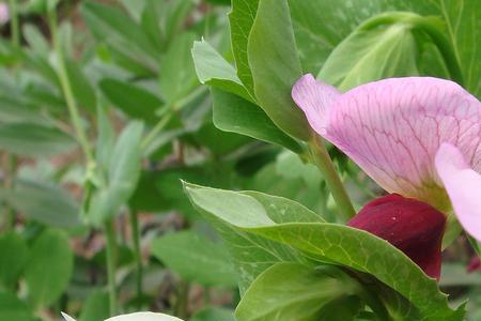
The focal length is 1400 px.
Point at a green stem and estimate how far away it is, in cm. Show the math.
Location: (70, 93)
Edges: (48, 14), (91, 168)
Span in pixels = √((91 - 48)² + (168 - 14)²) = 160 px
Physical span ≈ 4.7 cm
Depth = focal length × physical span / span in pixels = 1400 × 4.7 / 160 = 41.1 cm
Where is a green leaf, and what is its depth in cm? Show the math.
Location: (247, 240)
Edges: (185, 184), (305, 261)
Span in pixels = √((305 - 185)² + (261 - 184)²) = 143 px
Physical span ≈ 1.9 cm
Depth = focal length × physical span / span in pixels = 1400 × 1.9 / 143 = 18.6 cm
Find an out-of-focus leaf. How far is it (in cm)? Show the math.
Location: (372, 56)
Edges: (317, 76), (416, 42)
Span in pixels = √((416 - 317)² + (76 - 42)²) = 105 px
Physical span ≈ 1.7 cm
Depth = focal length × physical span / span in pixels = 1400 × 1.7 / 105 = 22.7 cm
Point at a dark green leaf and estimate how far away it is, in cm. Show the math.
Location: (247, 120)
Edges: (213, 101), (301, 150)
Span in pixels = √((301 - 213)² + (150 - 101)²) = 101 px
Physical span ≈ 1.5 cm
Depth = focal length × physical span / span in pixels = 1400 × 1.5 / 101 = 20.8 cm
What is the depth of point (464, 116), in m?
0.18
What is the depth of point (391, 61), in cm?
22.9
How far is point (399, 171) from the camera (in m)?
0.18
